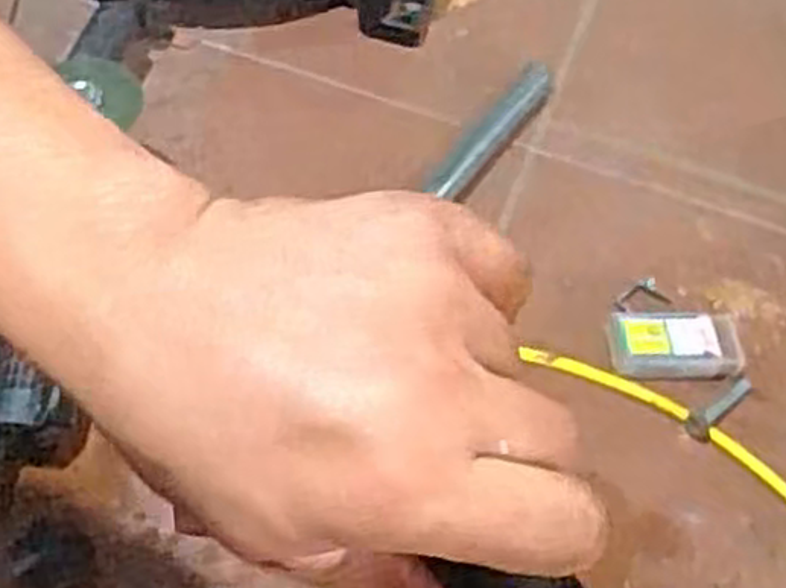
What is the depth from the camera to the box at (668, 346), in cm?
79.9
